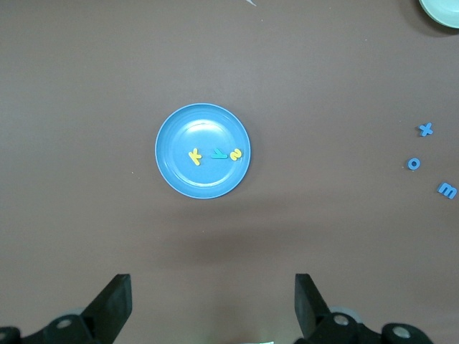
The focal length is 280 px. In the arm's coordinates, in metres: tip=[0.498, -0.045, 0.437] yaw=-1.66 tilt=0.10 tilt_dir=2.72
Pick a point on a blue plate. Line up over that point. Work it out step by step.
Blue plate: pixel (204, 183)
Going straight down, the gripper lands at: (233, 168)
Gap right in the picture ~ -0.064 m
Gap up in the picture ~ -0.031 m
Picture right, in the arm's axes = (cos(yaw), sin(yaw)) = (cos(-1.66), sin(-1.66)) = (-0.089, -0.996)
Picture up, in the arm's axes = (-sin(yaw), cos(yaw)) = (0.996, -0.089)
Move = gap right * picture right + gap up * picture up = -0.064 * (-0.089, -0.996) + (-0.031) * (0.996, -0.089) = (-0.025, 0.067) m
Goal = tip + move = (0.498, -0.045) + (-0.025, 0.067) = (0.473, 0.022) m
Length of the move = sqrt((-0.025)**2 + 0.067**2) = 0.072 m
Lined up already (within 0.02 m)? 0.072 >= 0.02, so no
